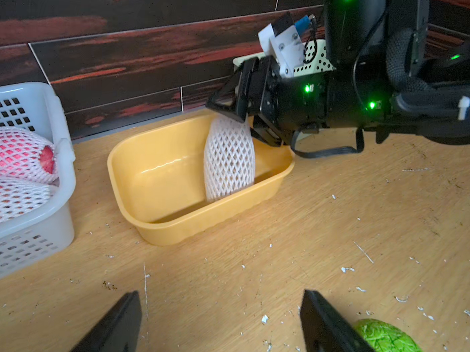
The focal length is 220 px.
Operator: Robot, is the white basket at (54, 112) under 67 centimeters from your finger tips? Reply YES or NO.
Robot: YES
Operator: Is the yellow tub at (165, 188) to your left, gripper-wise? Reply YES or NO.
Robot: YES
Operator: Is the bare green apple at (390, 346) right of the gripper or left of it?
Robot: right
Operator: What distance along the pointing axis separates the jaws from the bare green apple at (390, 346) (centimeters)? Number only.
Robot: 3.8
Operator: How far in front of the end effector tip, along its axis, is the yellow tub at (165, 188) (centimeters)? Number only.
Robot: 23.6
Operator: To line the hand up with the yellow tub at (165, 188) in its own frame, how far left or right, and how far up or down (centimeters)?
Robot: left by 7.8, then down by 8.3
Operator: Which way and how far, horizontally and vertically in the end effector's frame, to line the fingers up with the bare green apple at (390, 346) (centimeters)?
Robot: right by 13.6, then down by 10.3
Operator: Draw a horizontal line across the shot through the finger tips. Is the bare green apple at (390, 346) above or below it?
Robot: below
